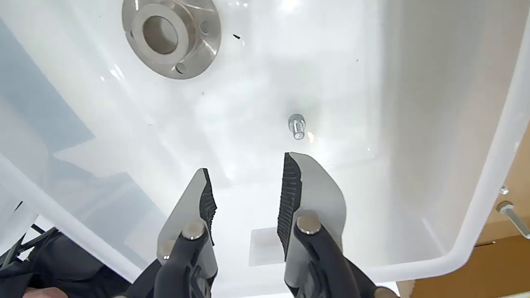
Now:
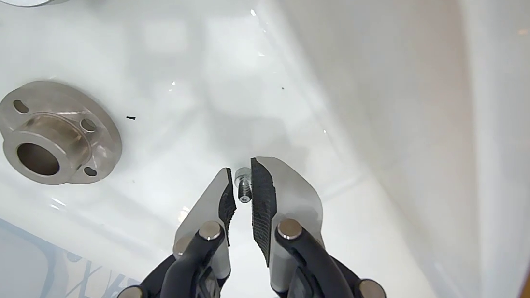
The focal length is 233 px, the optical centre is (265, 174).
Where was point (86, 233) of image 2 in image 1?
[130, 129]
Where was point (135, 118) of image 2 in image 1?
[239, 37]
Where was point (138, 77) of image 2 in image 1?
[259, 6]
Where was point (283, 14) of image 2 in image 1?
[382, 4]
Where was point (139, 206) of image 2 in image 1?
[194, 119]
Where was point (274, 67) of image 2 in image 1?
[357, 40]
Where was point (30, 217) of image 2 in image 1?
[88, 95]
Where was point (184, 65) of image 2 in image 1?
[297, 12]
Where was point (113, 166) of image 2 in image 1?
[201, 71]
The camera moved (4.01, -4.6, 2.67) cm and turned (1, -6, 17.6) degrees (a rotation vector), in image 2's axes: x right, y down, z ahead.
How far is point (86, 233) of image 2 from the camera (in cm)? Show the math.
Match in image 1: (130, 129)
Lens distortion: small
Without the rotation = (130, 129) rotated by (-1, 6, -17.6) degrees = (155, 172)
Disparity in x = 155 - 86 = 69 px
Pixels from centre = 155 - 265 = -110 px
Depth = (focal length · move right - pixels from centre · move ahead) / disparity = (233 · 4.01 - (-110) · 2.67) / 69 = (934.33 - (-293.7)) / 69 = 1228.03 / 69 = 17.8 cm
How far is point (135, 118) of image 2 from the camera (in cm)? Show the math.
Match in image 1: (239, 37)
Lens distortion: small
Without the rotation = (239, 37) rotated by (-1, 6, -17.6) degrees = (225, 55)
Disparity in x = 225 - 135 = 90 px
Pixels from centre = 225 - 265 = -40 px
Depth = (focal length · move right - pixels from centre · move ahead) / disparity = (233 · 4.01 - (-40) · 2.67) / 90 = (934.33 - (-106.8)) / 90 = 1041.13 / 90 = 11.6 cm
